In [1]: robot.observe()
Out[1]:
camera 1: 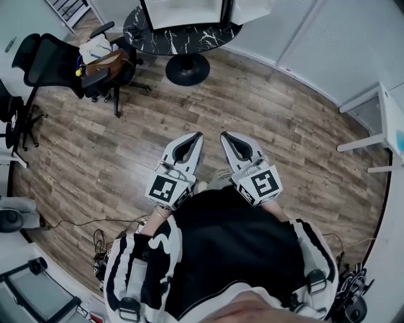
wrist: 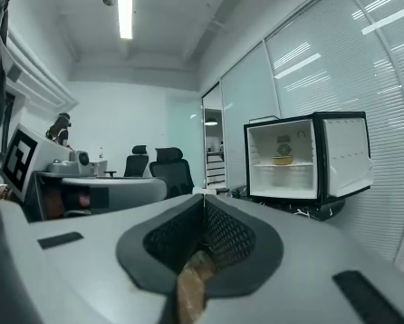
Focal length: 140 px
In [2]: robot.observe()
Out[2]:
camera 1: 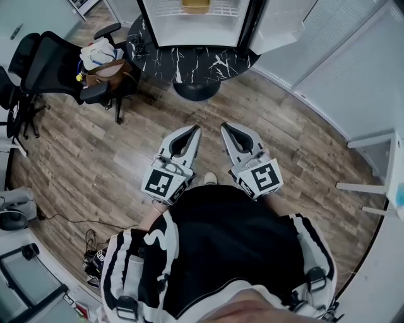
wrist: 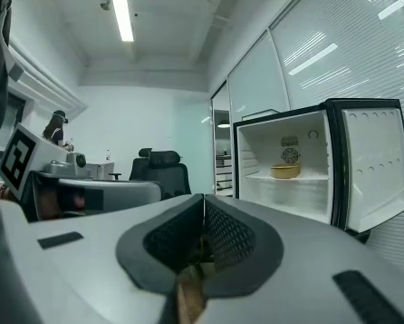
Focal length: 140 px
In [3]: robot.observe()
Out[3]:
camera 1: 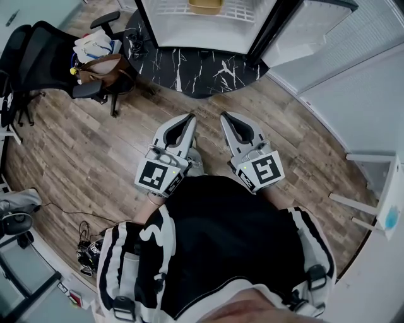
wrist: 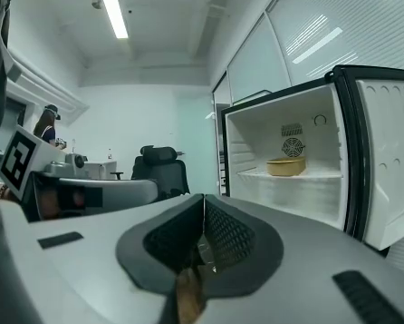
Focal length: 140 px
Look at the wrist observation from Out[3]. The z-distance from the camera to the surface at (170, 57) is 8 feet.
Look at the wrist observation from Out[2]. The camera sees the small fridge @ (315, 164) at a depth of 2 feet.
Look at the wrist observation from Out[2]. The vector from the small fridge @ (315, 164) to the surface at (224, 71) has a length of 7 feet.
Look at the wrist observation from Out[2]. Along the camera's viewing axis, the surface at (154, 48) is 7 feet out.
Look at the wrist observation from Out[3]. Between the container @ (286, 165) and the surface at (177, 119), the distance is 8 feet.
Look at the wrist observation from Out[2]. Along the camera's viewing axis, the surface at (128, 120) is 8 feet out.
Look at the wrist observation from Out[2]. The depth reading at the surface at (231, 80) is 6 feet.
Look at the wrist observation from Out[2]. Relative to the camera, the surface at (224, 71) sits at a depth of 7 feet.
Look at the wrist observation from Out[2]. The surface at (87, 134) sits 7 feet from the camera.
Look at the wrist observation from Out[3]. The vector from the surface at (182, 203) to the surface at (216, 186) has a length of 9 feet.
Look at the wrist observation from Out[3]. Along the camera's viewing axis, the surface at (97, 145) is 7 feet out.
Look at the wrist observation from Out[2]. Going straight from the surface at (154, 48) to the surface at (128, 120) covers 5 feet.
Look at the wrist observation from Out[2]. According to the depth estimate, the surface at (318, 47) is 2 feet from the camera.
